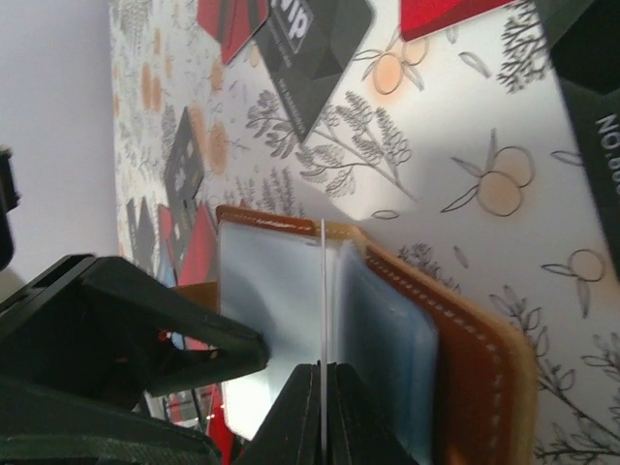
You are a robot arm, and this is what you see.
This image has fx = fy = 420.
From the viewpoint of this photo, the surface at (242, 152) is 8.0 inches away.
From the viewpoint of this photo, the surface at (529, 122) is 3.2 inches away.
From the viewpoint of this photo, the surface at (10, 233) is 5.7 inches away.
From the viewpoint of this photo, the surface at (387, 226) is 4.7 inches away.
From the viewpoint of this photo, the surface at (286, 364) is 6.0 inches away.
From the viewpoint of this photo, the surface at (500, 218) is 3.5 inches away.
